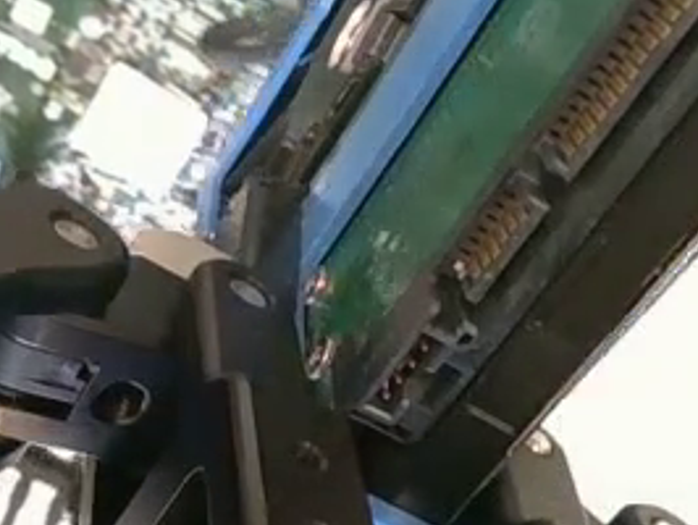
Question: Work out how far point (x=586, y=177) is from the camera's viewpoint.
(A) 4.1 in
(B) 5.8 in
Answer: (A) 4.1 in

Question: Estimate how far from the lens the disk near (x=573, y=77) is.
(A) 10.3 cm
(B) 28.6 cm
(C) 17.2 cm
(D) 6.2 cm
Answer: (A) 10.3 cm

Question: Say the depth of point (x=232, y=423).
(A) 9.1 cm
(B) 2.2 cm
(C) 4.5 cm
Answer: (A) 9.1 cm

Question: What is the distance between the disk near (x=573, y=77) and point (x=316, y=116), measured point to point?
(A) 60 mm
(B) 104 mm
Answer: (A) 60 mm

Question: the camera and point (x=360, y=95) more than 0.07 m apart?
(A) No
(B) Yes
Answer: (B) Yes

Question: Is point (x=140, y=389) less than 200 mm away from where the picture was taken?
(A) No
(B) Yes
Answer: (B) Yes

